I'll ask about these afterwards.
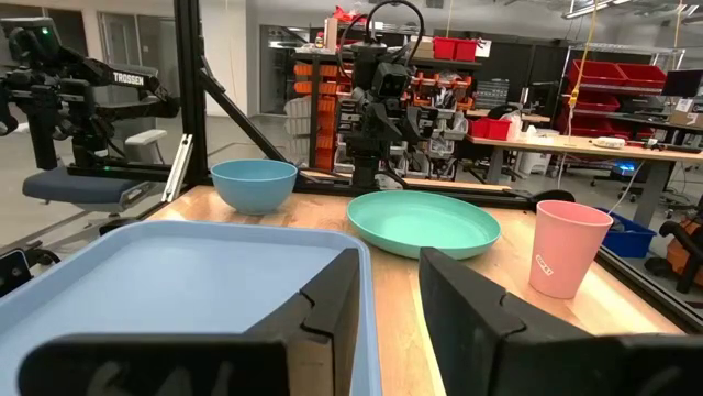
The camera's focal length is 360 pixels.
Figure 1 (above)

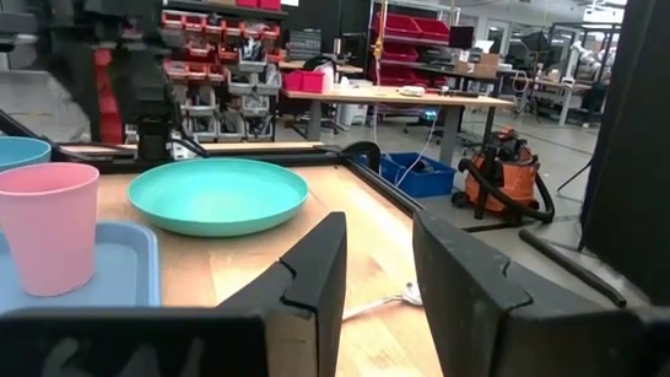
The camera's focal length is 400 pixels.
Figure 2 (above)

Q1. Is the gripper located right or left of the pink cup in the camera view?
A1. Right

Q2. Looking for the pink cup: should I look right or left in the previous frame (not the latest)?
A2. Right

